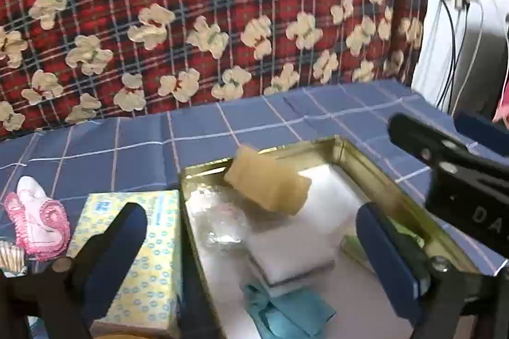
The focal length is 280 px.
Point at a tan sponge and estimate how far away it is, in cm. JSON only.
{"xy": [268, 184], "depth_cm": 23.8}
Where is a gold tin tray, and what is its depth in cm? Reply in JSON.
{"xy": [375, 173], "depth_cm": 27.4}
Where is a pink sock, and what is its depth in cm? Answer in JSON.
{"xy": [37, 219], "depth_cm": 20.7}
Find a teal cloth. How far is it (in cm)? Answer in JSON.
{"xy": [288, 316], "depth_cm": 17.0}
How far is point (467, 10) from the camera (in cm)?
61.6
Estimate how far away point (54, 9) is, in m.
0.31
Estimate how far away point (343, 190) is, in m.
0.30
